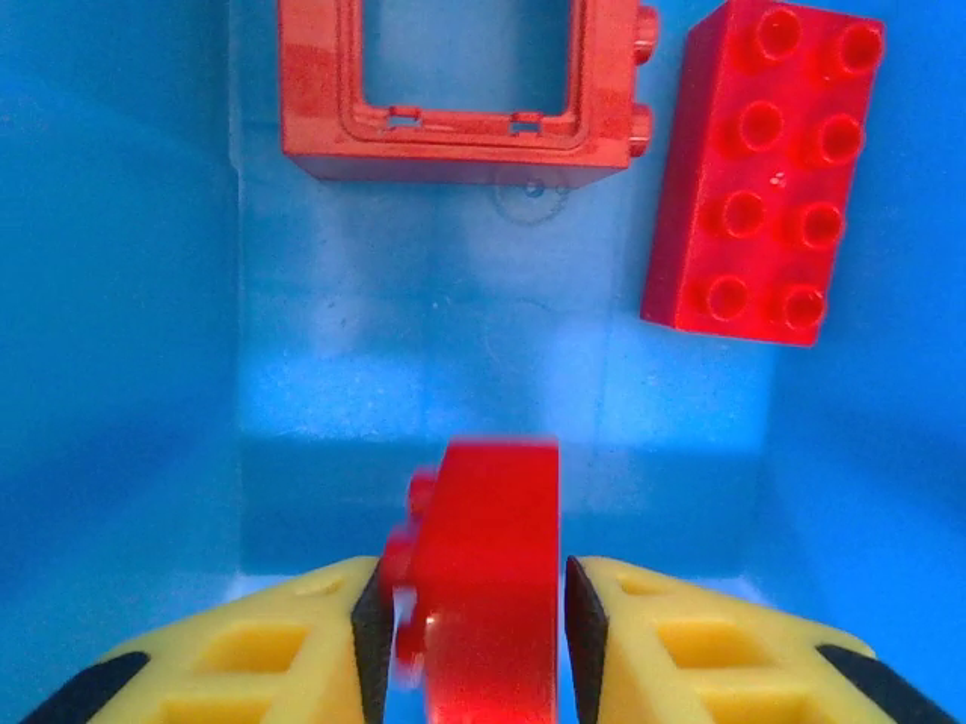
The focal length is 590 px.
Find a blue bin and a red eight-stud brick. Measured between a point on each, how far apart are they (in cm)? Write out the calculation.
Blue bin: at (123, 302), depth ≈ 8.3 cm
Red eight-stud brick: at (762, 172), depth ≈ 11.5 cm
Gap in the image plane ≈ 11.0 cm
Depth gap = 11.5 - 8.3 = 3.2 cm
Total distance = √(gap in the image plane² + depth gap²) = √(11.0² + 3.2²) = 11.5 cm
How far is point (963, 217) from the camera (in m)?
0.10
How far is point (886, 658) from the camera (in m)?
0.11
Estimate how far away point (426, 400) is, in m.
0.14
